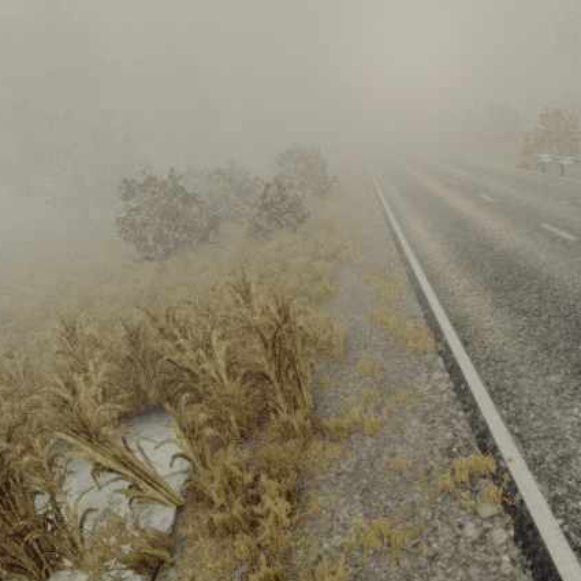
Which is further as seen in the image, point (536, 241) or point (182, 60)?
point (182, 60)

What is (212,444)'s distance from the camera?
641 centimetres

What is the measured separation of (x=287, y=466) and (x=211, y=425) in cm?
224

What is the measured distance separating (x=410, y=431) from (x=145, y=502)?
3136 mm

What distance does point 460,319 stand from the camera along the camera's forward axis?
24.1 feet

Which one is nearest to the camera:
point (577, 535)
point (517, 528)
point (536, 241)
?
point (577, 535)

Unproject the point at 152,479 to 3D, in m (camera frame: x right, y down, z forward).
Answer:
(-1.57, 2.18, 5.47)

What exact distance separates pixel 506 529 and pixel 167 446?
4894 mm

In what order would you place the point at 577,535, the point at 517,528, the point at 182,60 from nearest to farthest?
the point at 577,535
the point at 517,528
the point at 182,60

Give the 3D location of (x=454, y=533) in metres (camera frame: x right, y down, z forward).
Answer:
(1.50, 2.19, 3.95)

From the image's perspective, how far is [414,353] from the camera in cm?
679

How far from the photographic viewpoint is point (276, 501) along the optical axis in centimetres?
435

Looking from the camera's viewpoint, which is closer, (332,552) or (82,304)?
(332,552)

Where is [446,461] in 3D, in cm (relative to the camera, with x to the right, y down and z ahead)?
(172, 186, 474)

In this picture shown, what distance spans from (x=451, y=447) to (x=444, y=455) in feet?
0.46

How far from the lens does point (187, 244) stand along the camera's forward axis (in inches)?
801

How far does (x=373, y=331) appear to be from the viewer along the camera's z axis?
8.14 meters

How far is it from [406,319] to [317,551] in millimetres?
4656

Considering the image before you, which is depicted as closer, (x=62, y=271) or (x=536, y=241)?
(x=536, y=241)
